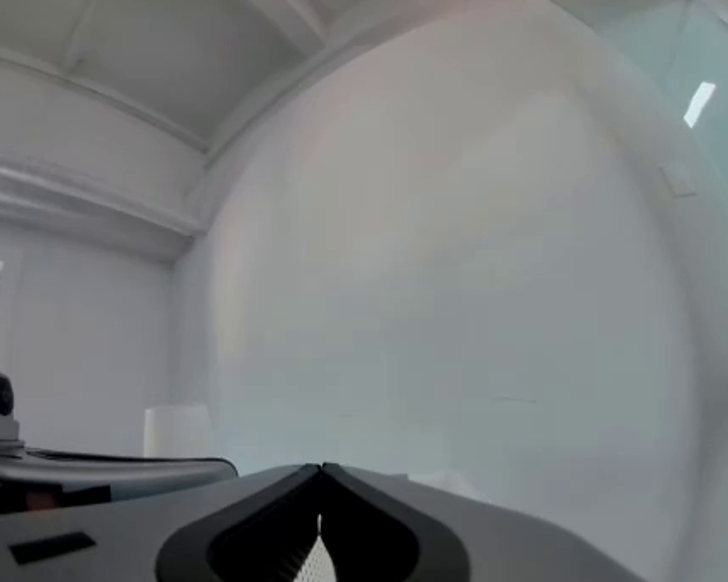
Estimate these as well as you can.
Query: Is point <353, 209> at a shallower depth than point <111, 296>?
A: No
B: Yes
Result: B: Yes
Query: Is point <224, 314> at a shallower depth than point <528, 431>?
A: No
B: Yes
Result: A: No
Query: Is point <202, 287> at a shallower depth than point <248, 338>?
A: No
B: Yes
Result: A: No
Query: How far into the scene is point <506, 207>, counting from the camera?
A: 0.626 meters
B: 0.915 meters
Result: A: 0.626 meters
